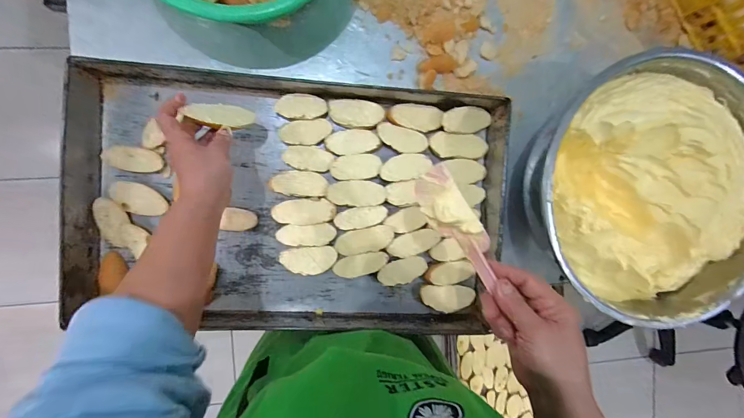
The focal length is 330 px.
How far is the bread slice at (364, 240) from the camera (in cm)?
52.9
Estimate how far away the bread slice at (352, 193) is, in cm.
51.9
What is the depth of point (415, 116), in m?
0.519
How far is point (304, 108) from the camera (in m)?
0.505
